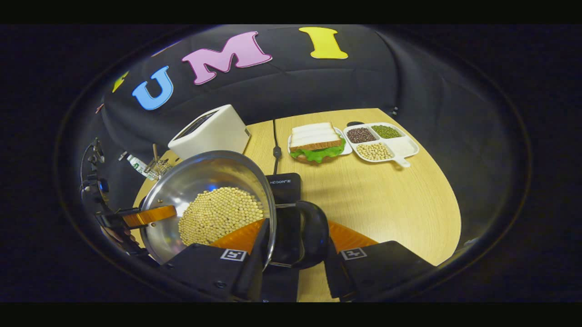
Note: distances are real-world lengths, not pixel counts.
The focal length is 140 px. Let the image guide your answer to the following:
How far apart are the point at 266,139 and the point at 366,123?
11.58 inches

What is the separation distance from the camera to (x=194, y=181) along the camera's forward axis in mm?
219

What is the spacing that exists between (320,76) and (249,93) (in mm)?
336

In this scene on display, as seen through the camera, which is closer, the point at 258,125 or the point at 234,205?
the point at 234,205

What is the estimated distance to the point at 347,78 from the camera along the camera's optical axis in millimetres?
425

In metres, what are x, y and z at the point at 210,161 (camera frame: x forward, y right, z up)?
(0.202, -0.136, 0.026)

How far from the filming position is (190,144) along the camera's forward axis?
0.713ft

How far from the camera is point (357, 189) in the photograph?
0.20m

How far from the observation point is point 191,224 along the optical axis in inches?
6.89

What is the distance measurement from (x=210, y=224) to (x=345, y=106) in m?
0.73

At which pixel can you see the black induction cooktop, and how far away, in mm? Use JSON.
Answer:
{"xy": [284, 186], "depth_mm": 208}

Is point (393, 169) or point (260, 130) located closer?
point (393, 169)

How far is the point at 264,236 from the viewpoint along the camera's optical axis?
0.336 feet

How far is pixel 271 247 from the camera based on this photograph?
0.330 feet

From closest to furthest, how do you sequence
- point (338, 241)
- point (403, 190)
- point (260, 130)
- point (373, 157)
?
point (338, 241) → point (403, 190) → point (373, 157) → point (260, 130)

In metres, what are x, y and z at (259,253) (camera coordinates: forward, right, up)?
(0.079, -0.022, -0.064)

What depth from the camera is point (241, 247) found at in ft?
0.27

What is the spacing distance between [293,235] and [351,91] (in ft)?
2.27
